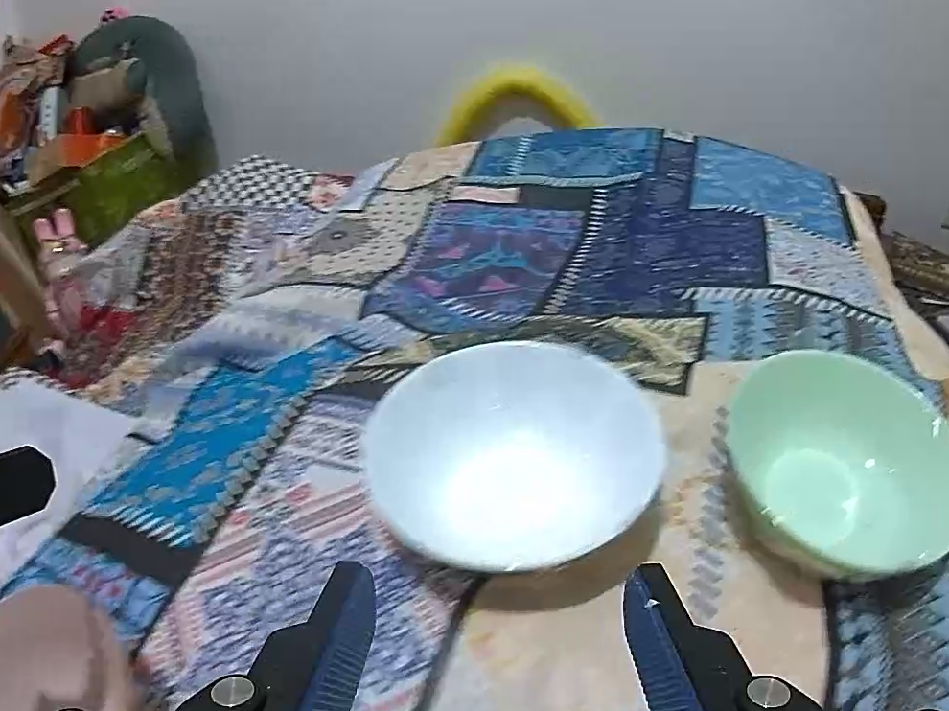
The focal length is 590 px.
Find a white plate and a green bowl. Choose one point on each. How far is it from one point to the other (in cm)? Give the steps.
White plate: at (509, 454), depth ≈ 32.7 cm
Green bowl: at (855, 480), depth ≈ 29.6 cm
Gap in the image plane ≈ 20.0 cm
Depth gap = 32.7 − 29.6 = 3.1 cm
Distance = √(gap in the image plane² + depth gap²) = √(20.0² + 3.1²) = 20.2 cm
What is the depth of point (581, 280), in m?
0.58
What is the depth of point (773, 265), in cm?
48.6
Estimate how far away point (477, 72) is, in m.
1.28
